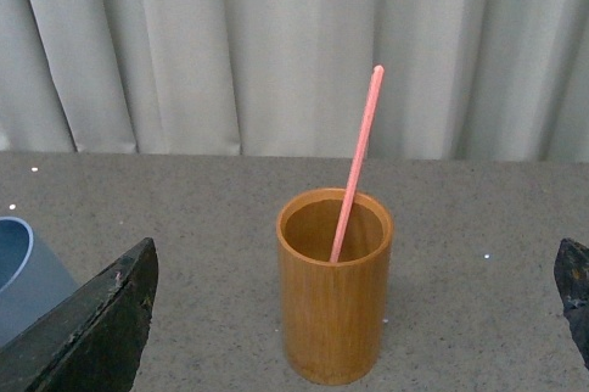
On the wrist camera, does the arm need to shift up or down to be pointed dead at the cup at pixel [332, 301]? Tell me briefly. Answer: Move the hand down.
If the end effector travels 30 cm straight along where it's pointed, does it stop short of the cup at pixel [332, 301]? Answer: No
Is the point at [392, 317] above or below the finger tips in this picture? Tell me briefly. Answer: The point at [392, 317] appears below the finger tips in the picture.
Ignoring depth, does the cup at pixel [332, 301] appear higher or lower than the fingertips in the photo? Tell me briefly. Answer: The cup at pixel [332, 301] is lower in the photo.
